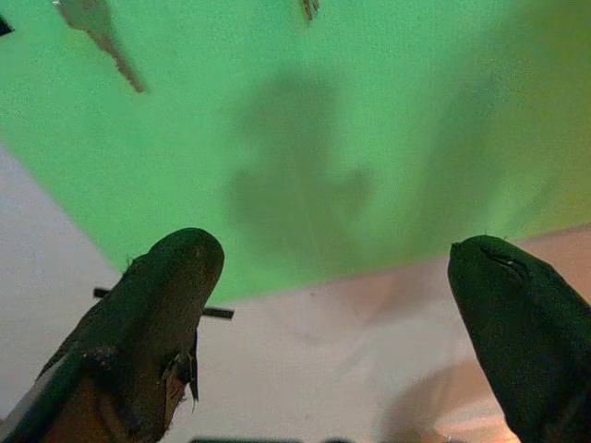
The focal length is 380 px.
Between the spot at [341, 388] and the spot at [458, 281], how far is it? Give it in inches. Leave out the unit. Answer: 19.4
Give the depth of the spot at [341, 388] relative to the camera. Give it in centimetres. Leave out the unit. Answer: 53.4
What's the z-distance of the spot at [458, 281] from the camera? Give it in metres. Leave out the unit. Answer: 0.094
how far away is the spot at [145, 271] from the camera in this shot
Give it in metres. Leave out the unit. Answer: 0.076
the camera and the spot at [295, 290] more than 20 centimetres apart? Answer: Yes.
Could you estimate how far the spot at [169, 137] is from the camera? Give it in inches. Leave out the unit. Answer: 9.1
